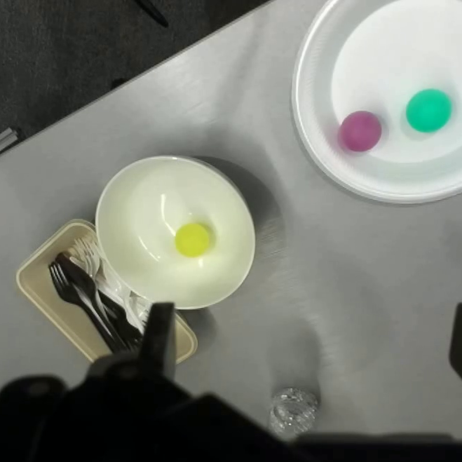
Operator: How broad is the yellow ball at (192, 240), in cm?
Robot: 4.2
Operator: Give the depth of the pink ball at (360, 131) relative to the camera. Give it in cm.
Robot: 49.6
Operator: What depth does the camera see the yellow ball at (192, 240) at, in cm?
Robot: 58.4
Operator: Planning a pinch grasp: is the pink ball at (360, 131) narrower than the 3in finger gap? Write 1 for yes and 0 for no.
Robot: 1
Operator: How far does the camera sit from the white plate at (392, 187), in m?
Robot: 0.527
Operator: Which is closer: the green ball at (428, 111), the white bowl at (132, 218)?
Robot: green ball
